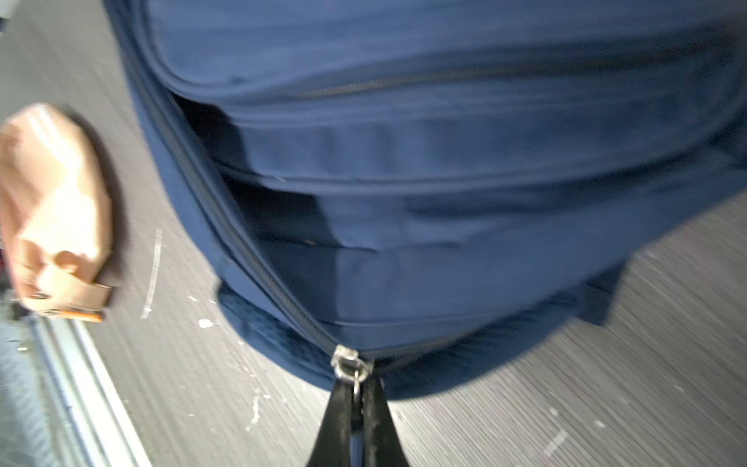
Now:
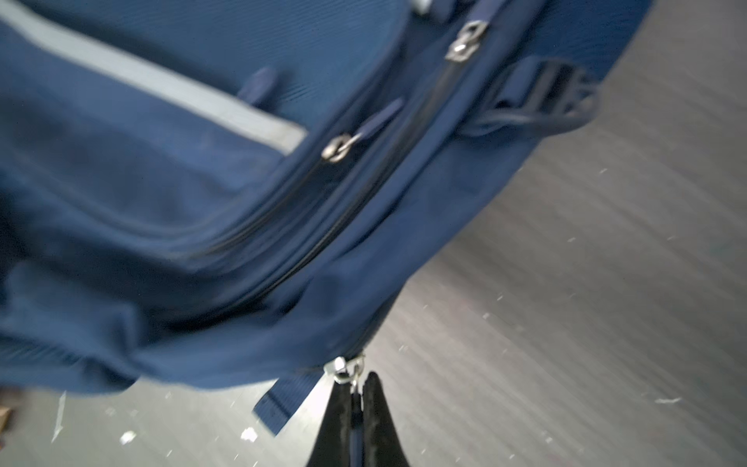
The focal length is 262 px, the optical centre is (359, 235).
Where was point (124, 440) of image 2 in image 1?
[201, 325]
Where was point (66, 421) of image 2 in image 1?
[152, 305]
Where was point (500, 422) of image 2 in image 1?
[605, 357]
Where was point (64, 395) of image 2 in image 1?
[153, 282]
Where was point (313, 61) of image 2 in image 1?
out of view
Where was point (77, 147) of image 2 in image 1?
out of view
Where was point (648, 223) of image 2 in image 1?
out of view
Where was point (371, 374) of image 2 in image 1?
on the gripper
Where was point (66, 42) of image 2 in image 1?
out of view
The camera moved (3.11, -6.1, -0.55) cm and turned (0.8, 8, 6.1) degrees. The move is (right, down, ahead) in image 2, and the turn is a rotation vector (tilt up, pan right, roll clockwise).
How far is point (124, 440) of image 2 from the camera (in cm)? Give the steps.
In image 1: (201, 325)
Lens distortion: small, but non-square pixels can throw off triangulation
Depth by eye ≈ 21.0 cm
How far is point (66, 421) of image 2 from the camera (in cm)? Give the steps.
In image 1: (152, 305)
Lens distortion: small, but non-square pixels can throw off triangulation
Depth by eye ≈ 21.9 cm
